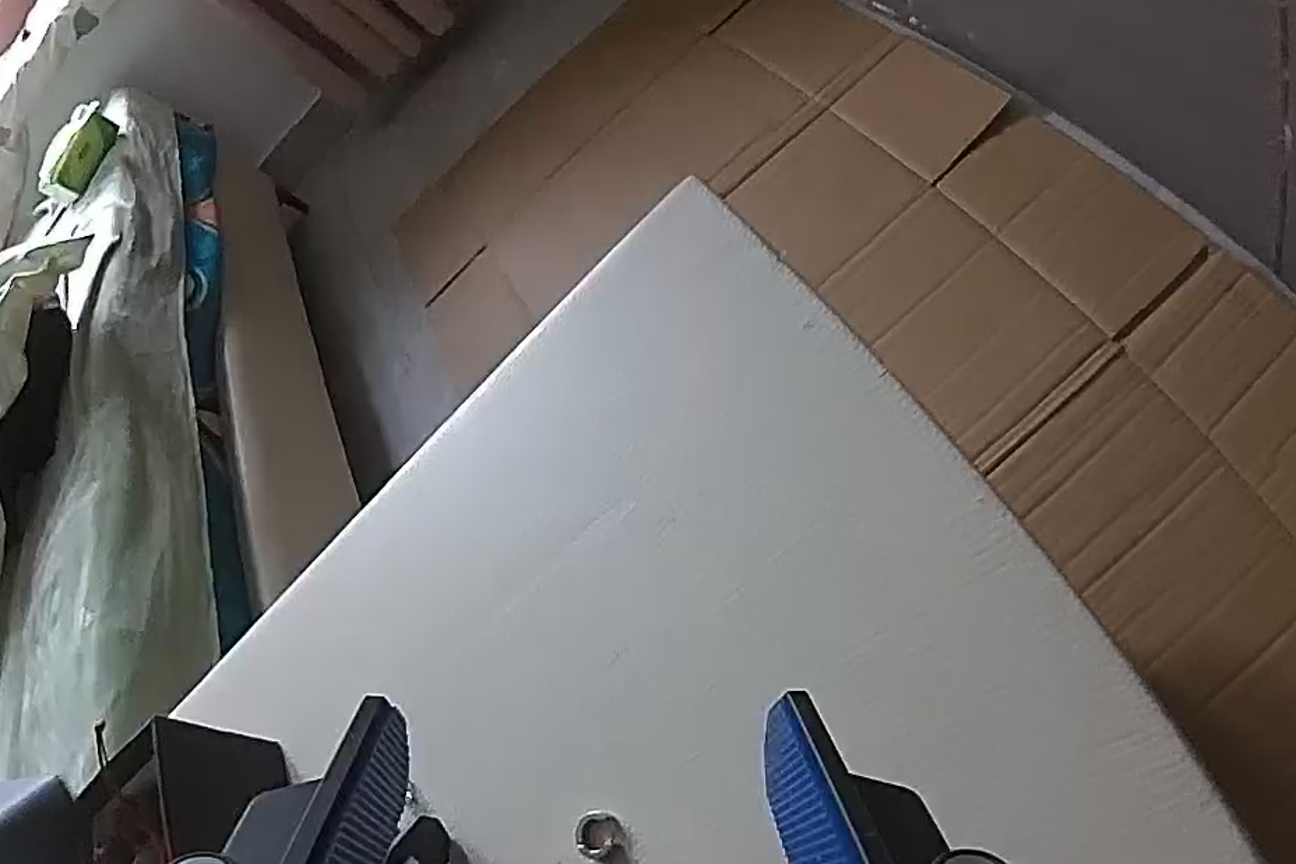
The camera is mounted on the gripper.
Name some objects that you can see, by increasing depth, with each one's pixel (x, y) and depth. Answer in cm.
1. small metal ring: [599, 836], 22.9 cm
2. bright green object: [76, 155], 105.4 cm

